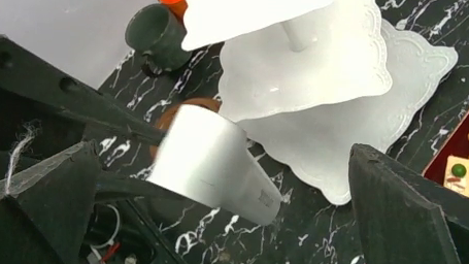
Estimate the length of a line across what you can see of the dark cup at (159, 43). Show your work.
Real size: about 11.7 cm
Opposite edges: (139, 10), (175, 69)
Size in the image = sqrt((175 - 139)^2 + (69 - 10)^2) = 69 px
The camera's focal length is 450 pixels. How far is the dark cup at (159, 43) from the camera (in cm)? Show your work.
Distance = focal length * real size / size in the image = 450 * 11.7 / 69 = 76.3 cm
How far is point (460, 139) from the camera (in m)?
0.516
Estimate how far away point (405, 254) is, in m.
0.099
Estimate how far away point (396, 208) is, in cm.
10.5
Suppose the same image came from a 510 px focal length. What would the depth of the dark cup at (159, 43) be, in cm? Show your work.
Distance = focal length * real size / size in the image = 510 * 11.7 / 69 = 86.5 cm
